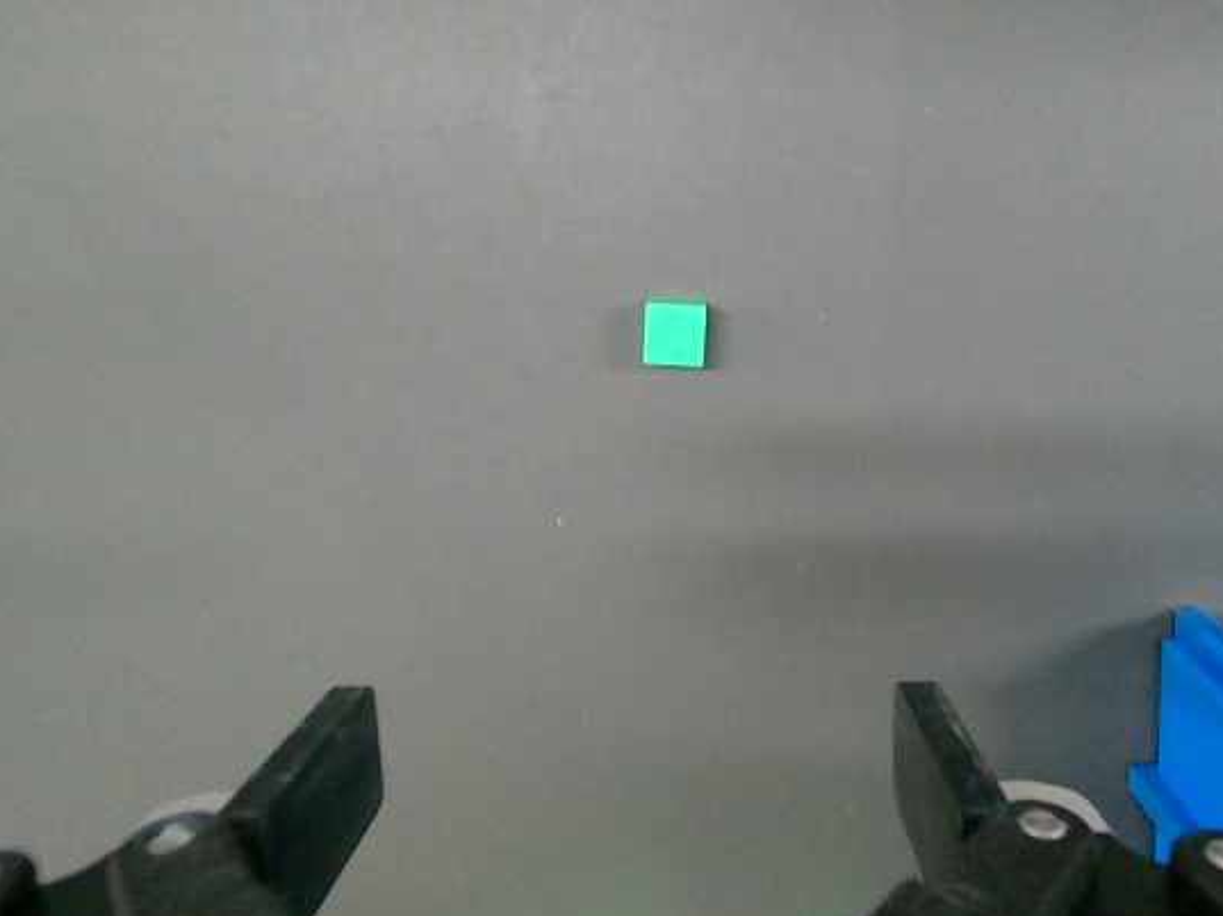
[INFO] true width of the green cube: 3.8 centimeters
